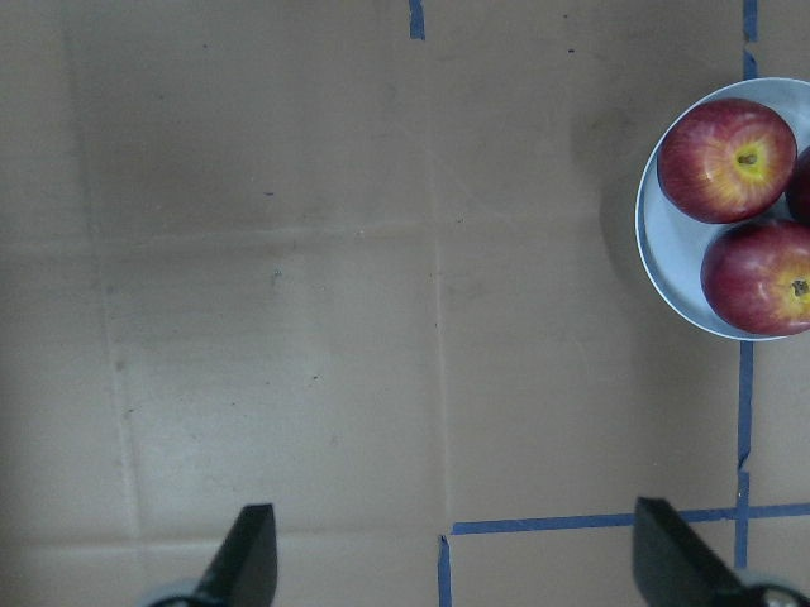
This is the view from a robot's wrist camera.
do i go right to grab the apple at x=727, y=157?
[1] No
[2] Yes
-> 2
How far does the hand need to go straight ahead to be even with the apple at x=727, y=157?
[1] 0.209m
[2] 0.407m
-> 1
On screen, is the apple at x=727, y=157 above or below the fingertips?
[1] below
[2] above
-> 2
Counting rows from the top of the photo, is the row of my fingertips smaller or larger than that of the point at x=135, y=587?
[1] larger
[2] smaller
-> 2
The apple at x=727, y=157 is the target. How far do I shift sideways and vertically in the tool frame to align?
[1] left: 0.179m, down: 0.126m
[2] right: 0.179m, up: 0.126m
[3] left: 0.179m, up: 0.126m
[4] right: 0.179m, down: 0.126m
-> 2
